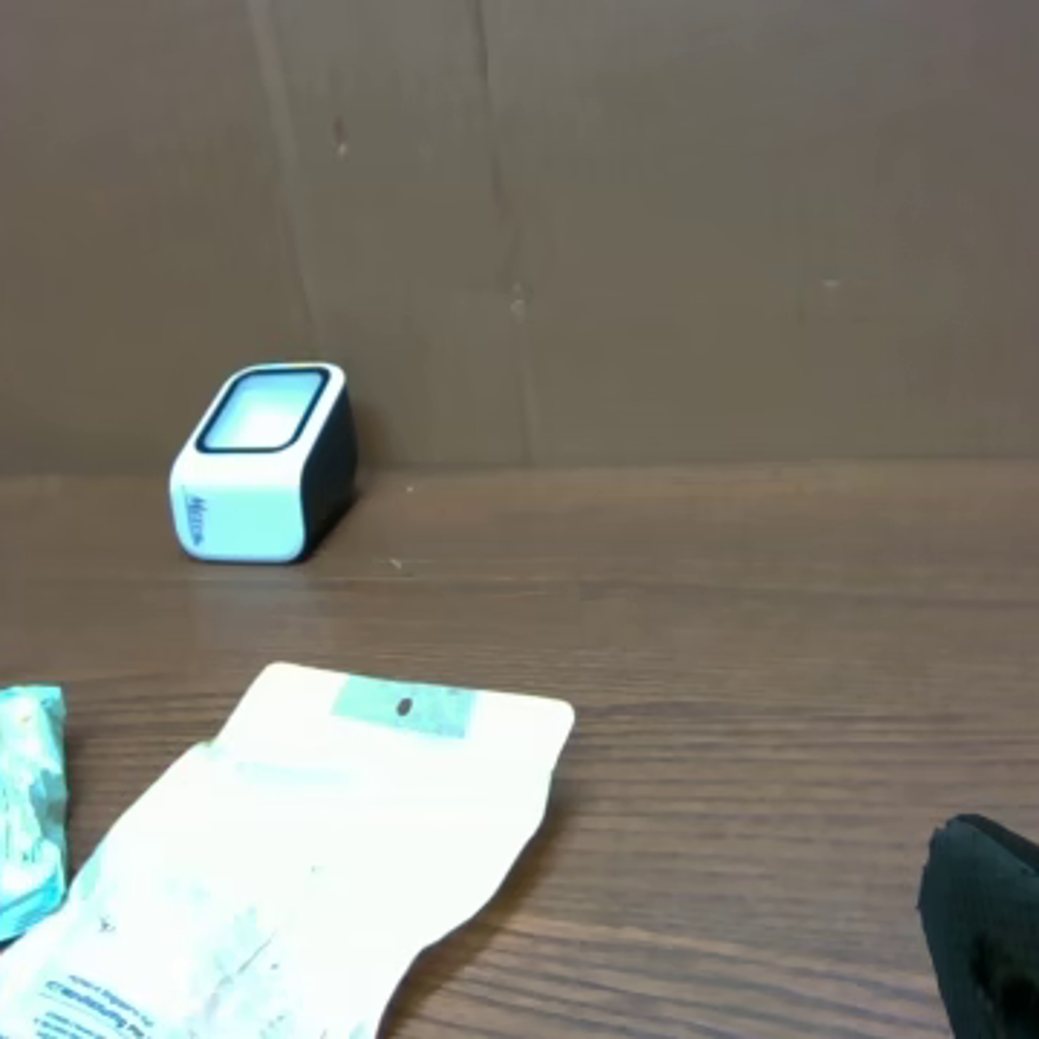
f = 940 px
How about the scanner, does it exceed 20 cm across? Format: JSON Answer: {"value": false}
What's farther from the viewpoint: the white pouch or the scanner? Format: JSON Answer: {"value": "scanner"}
